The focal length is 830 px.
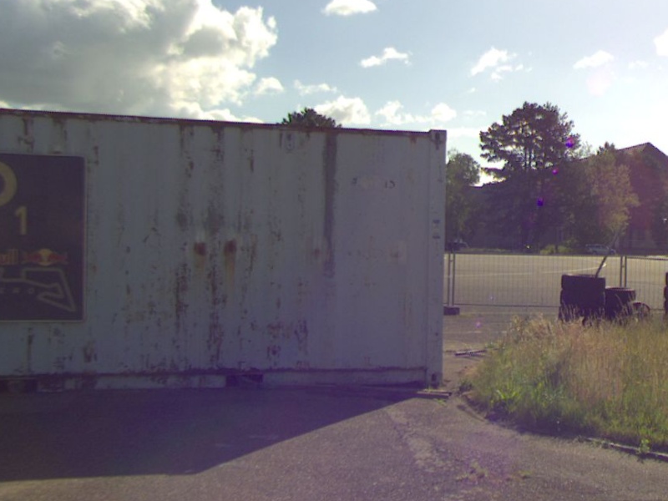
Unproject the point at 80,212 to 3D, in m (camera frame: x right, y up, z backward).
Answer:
(-2.31, 0.34, -8.43)

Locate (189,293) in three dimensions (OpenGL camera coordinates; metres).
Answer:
(-1.36, -0.41, -8.53)

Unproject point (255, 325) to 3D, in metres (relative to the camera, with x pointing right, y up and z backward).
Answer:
(-0.74, -0.72, -8.59)

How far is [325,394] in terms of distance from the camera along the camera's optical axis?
26.4 ft

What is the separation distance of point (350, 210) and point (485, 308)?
8.90 metres

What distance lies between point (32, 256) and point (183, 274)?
51.9 inches

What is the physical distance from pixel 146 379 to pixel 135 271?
3.32ft

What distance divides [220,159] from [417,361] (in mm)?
2785

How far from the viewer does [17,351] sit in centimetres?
841

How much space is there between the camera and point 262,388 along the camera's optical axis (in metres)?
8.38

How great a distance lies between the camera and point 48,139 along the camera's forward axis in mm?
8431

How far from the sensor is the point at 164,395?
8.00 metres

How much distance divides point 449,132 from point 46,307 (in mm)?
4199

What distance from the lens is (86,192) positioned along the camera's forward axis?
844cm

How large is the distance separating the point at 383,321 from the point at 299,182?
1614 mm

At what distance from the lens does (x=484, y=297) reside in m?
19.9

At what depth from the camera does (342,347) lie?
8.68m

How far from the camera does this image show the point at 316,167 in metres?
8.62
